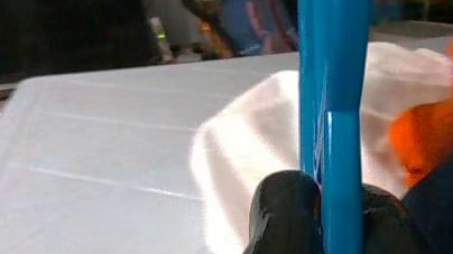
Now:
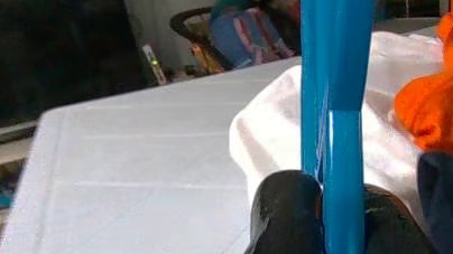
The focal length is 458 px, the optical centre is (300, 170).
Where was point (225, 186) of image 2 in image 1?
[189, 196]
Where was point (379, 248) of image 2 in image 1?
on the gripper
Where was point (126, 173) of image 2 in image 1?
[88, 164]
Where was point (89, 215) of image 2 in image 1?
[34, 210]
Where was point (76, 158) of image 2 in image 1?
[41, 138]
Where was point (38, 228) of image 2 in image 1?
out of view
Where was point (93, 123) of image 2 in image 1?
[70, 100]
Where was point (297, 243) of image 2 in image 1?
on the gripper
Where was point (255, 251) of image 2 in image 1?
on the gripper
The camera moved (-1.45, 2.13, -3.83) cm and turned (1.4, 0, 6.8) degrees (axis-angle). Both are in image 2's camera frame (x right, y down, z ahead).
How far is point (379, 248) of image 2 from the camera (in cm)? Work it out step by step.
Match in image 1: it moves with the camera, so can't triangulate
Estimated depth ≈ 6.9 cm
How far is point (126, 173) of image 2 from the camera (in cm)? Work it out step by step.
Match in image 1: (88, 164)
Lens distortion: small
Corrected for the turn = (88, 164) rotated by (-1.4, 0, -6.8) degrees = (89, 200)
Shift in x = 89 - 126 = -37 px
Pixels from centre = 89 - 300 = -211 px
Depth = (focal length · move right - pixels from centre · move ahead) / shift = (458 · (-1.45) - (-211) · (-3.83)) / (-37) = (-664.1 - 808.13) / (-37) = -1472.23 / (-37) = 39.8 cm
